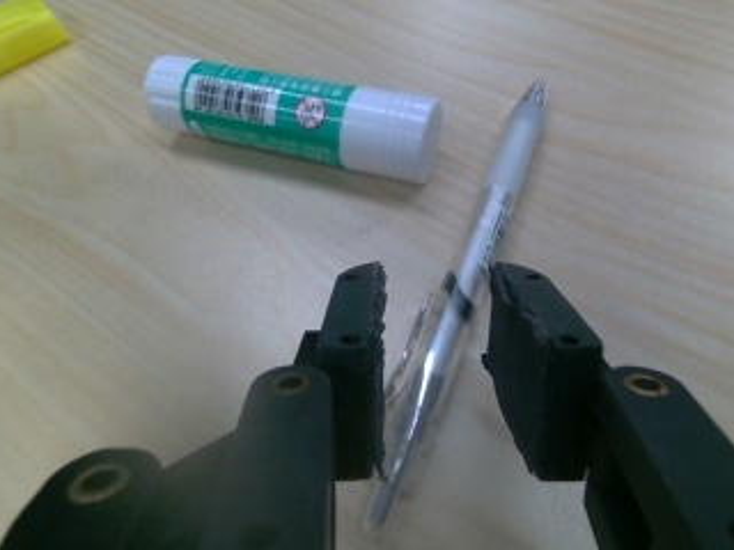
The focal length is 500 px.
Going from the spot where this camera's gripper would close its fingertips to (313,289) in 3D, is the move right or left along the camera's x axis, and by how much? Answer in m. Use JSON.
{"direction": "left", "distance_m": 0.031}

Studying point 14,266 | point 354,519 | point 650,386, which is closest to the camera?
point 650,386

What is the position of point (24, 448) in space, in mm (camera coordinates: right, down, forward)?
(-90, 46, 136)

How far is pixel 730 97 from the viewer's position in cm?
16.6

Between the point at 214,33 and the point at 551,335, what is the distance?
0.664 ft

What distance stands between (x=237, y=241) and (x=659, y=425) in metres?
0.129

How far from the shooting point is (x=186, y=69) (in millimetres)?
163

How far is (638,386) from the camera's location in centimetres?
6.9

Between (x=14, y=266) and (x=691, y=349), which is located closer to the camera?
(x=691, y=349)

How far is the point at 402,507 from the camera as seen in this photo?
0.117 m

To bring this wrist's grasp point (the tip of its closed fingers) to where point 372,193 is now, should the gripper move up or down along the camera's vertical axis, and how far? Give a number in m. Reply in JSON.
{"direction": "up", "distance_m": 0.033}

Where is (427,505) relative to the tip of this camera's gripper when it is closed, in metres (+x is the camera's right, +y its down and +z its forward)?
(-0.001, 0.048, 0.005)

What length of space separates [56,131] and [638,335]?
21.3 centimetres

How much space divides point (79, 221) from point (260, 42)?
0.101 metres

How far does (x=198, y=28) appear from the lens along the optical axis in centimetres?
21.7

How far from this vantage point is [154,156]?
0.597 feet

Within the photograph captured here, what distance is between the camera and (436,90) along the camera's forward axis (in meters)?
0.183

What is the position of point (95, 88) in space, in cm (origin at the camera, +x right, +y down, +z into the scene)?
(-10.9, -7.5, 20.5)

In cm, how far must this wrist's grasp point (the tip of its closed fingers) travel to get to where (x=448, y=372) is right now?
2.4

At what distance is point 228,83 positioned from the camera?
0.158m

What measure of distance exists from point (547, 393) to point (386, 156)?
0.093 meters

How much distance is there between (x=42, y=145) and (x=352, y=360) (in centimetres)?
17.8

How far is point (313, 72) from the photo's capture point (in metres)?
0.195

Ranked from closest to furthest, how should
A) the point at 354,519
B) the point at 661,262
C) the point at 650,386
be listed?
the point at 650,386
the point at 354,519
the point at 661,262

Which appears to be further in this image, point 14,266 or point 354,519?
point 14,266

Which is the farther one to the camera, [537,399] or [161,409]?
[161,409]

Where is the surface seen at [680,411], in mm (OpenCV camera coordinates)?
(41, 18, 62)
